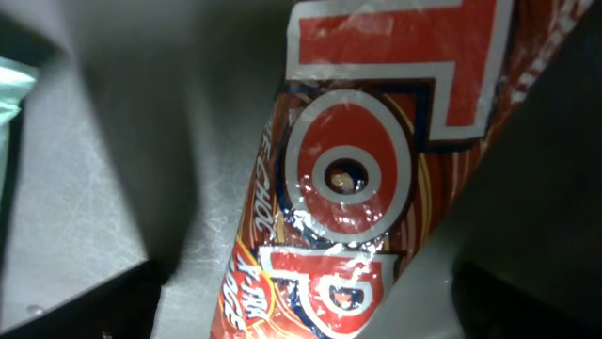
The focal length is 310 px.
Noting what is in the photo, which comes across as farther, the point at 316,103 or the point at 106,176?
the point at 106,176

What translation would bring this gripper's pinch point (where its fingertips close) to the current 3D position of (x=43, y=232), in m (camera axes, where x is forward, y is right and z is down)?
(0.002, -0.082, -0.014)

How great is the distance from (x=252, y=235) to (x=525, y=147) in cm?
7.0

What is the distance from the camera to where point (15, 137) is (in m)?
0.085

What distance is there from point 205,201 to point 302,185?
4.0cm

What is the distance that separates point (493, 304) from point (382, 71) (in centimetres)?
6.2

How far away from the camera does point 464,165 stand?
0.204 ft

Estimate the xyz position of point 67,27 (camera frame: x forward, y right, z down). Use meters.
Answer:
(0.074, -0.057, -0.034)

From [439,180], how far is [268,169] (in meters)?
0.036

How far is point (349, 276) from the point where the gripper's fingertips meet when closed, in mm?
28

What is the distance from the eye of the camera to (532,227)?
83 millimetres

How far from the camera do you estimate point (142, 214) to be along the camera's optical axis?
0.093 metres

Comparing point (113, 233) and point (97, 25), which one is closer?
point (97, 25)

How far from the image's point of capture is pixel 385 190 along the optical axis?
0.064m

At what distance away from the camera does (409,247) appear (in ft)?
0.224

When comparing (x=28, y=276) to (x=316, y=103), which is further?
(x=28, y=276)

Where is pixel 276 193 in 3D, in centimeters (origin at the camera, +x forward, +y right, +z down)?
(6.6, -0.6, 0.5)

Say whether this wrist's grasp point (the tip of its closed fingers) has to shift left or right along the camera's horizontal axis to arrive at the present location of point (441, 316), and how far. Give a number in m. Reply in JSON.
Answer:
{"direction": "right", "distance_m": 0.045}

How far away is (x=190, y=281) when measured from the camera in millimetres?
103

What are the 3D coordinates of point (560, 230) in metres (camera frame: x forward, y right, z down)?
(0.083, 0.070, 0.017)

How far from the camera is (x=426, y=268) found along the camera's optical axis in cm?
8.9

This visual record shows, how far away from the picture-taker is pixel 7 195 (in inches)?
3.62

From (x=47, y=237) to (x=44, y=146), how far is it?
0.032 m

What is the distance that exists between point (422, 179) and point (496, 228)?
0.037m
